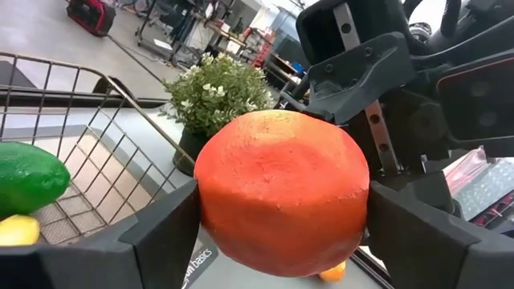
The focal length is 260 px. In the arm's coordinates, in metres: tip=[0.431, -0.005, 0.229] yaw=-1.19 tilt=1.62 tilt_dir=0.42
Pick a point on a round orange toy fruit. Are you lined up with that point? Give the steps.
Round orange toy fruit: pixel (280, 193)
Going straight down, the gripper lands at: (283, 192)
Offset right in the picture: about -0.009 m
Offset up in the picture: about -0.022 m
Picture right, in the arm's axes = (cos(yaw), sin(yaw)) = (cos(-1.19), sin(-1.19)) = (0.372, -0.928)
Picture up, in the arm's axes = (-sin(yaw), cos(yaw)) = (0.928, 0.372)
Move = offset right * picture right + offset up * picture up = -0.009 * (0.372, -0.928) + (-0.022) * (0.928, 0.372) = (-0.024, 0.000) m
New position = tip + move = (0.431, -0.005) + (-0.024, 0.000) = (0.407, -0.005) m
Length of the move = sqrt((-0.024)^2 + 0.000^2) = 0.024 m
Lined up (within 0.02 m)? 0.024 >= 0.02, so no
